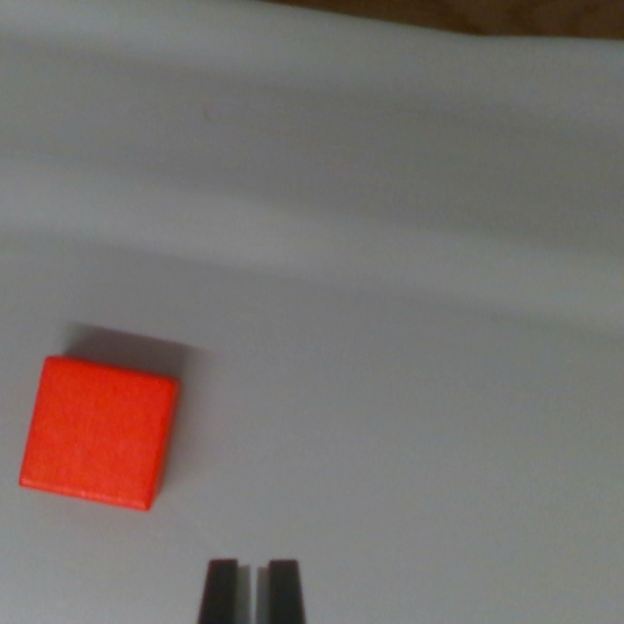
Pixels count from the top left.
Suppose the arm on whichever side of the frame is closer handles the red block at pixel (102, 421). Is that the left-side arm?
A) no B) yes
B)
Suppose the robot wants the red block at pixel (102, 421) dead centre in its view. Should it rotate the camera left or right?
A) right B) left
B)
